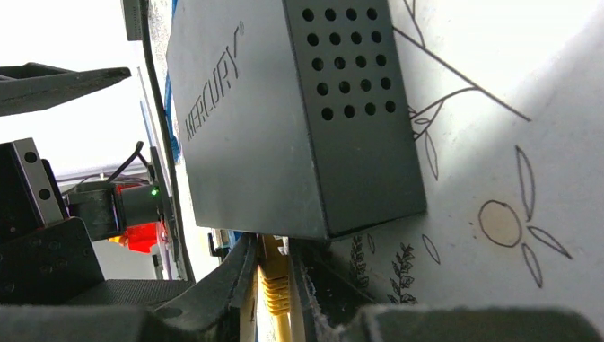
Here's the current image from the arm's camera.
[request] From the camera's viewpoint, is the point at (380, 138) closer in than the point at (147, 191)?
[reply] yes
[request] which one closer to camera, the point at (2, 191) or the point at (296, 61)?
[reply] point at (296, 61)
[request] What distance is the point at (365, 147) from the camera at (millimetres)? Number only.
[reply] 80
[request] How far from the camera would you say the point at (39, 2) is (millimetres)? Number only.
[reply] 707
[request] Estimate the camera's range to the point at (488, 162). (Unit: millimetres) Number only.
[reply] 70
